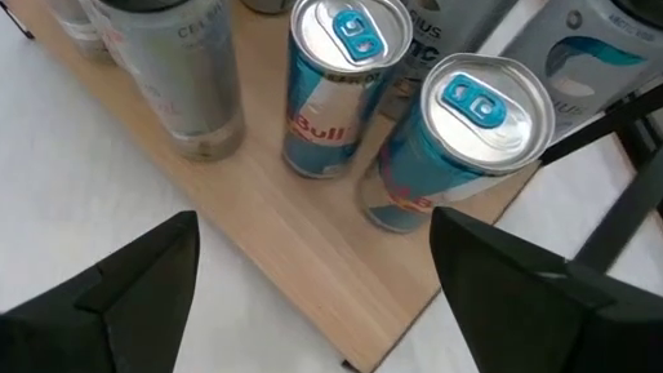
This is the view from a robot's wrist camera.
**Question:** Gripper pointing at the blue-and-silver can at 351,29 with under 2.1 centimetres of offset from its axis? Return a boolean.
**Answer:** false

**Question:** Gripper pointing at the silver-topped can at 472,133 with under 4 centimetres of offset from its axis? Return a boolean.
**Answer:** false

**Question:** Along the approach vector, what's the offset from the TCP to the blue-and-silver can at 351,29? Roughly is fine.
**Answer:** 9 centimetres forward.

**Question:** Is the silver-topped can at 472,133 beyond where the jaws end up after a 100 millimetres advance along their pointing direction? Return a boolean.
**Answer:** false

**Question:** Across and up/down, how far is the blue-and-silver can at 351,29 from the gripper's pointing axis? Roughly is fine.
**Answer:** 2 centimetres right, 5 centimetres up.

